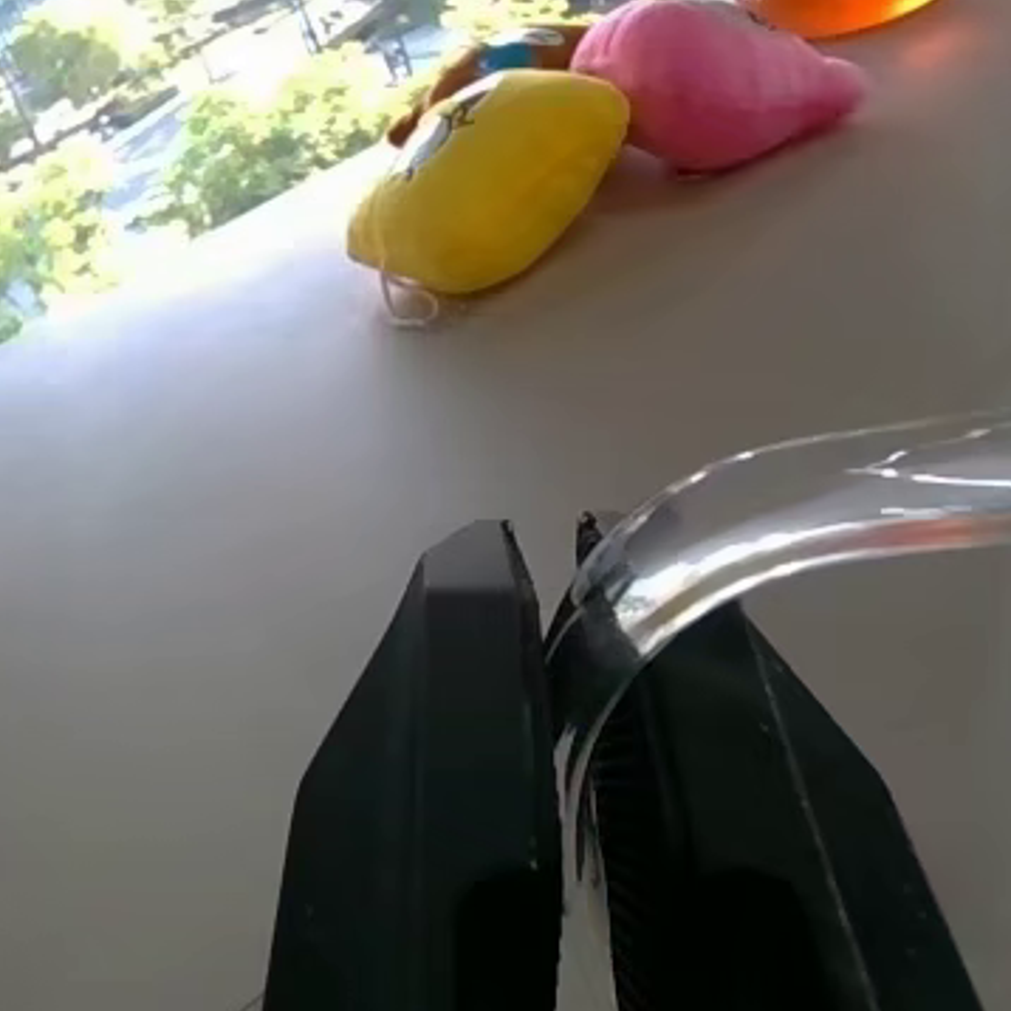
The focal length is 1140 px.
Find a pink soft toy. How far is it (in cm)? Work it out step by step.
Position in the image: (713, 80)
Endpoints: (591, 29), (802, 137)
Apparent size = √((802 - 591)² + (137 - 29)²) = 237 px
Actual size ≈ 8.0 cm
Distance = focal length · actual size / apparent size = 1140 · 8.0 / 237 = 38.5 cm
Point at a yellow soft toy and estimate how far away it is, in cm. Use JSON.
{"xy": [501, 173], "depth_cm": 35.8}
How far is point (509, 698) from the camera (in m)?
0.071
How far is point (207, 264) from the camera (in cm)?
49.8
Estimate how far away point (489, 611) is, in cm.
7.8
